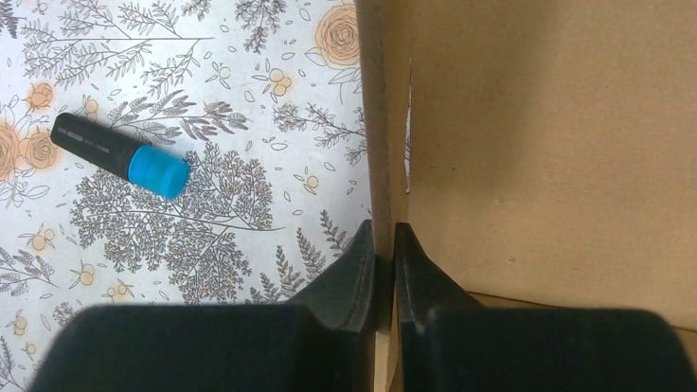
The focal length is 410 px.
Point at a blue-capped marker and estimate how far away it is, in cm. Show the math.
Pixel: (107, 148)
Edges: (112, 171), (127, 136)
Size in pixels = sqrt((127 - 112)^2 + (171 - 136)^2) = 38 px
True size: about 2.4 cm
Distance = focal length * true size / size in pixels = 410 * 2.4 / 38 = 25.9 cm
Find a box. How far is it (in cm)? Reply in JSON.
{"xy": [589, 66], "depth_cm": 16.9}
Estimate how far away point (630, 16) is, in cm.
15.9
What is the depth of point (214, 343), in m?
0.03
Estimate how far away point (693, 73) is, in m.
0.16
